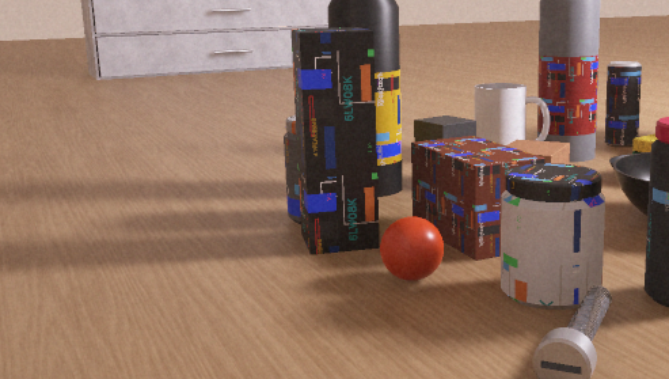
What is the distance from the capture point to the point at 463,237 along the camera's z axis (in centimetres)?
77.0

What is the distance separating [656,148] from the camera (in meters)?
0.603

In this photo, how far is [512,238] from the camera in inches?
24.92

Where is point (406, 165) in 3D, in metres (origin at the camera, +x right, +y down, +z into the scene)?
(0.107, -0.036, 1.176)

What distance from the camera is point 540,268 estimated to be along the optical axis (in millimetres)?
619

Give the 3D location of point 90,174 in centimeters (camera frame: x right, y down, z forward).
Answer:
(-34.8, -2.2, 119.7)

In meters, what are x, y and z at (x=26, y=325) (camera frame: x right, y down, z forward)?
(-0.240, 0.107, 0.664)

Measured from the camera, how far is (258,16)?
8.575 ft

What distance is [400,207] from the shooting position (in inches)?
37.45

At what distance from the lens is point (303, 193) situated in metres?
0.815

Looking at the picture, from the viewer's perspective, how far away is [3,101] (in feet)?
6.739

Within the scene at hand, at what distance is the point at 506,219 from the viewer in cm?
63.7

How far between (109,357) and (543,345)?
1.013 feet
